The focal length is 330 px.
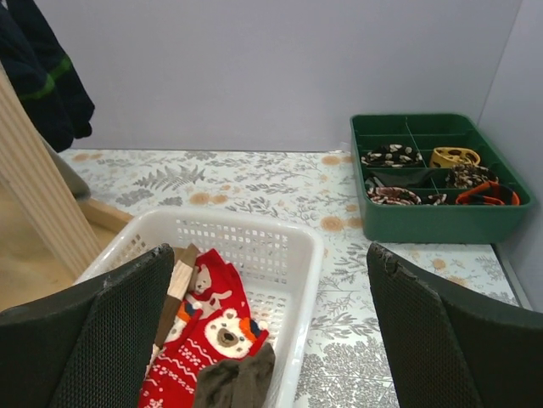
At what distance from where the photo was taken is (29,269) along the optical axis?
0.530 m

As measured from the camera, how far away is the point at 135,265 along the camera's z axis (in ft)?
0.370

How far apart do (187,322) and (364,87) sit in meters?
0.553

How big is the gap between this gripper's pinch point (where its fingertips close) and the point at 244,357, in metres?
0.280

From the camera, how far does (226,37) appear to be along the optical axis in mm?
653

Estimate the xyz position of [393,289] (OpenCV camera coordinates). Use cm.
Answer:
(4.2, 2.8, 11.4)

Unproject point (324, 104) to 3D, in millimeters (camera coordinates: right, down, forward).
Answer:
(113, -221, 712)

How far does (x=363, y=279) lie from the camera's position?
48.0cm

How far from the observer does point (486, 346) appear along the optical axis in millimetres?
65

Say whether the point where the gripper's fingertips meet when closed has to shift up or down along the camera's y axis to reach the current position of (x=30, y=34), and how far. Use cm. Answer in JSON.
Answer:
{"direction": "up", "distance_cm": 24.6}

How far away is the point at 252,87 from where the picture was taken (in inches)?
27.94

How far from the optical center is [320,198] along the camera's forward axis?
2.066ft

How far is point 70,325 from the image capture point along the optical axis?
0.073m

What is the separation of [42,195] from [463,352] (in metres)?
0.389

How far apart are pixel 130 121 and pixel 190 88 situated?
0.623 feet

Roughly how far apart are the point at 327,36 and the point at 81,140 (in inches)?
26.26

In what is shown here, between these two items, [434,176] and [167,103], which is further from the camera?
[167,103]

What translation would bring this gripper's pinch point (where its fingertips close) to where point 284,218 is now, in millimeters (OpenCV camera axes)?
(24, -1, 444)

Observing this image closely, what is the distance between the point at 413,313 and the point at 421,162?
53.1 centimetres

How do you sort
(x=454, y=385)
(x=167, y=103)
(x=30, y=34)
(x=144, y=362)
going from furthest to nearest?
(x=167, y=103) > (x=30, y=34) > (x=144, y=362) > (x=454, y=385)

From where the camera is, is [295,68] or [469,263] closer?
[469,263]

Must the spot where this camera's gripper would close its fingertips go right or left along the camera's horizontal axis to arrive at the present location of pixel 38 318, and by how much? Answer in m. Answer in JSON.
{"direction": "left", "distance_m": 0.046}

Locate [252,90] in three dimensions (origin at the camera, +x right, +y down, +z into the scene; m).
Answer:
(-0.042, -0.251, 0.714)

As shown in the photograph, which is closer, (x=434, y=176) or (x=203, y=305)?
(x=203, y=305)

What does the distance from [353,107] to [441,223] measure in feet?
1.088

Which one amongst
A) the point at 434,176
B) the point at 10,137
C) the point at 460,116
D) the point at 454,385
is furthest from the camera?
the point at 460,116

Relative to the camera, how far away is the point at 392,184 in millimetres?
540
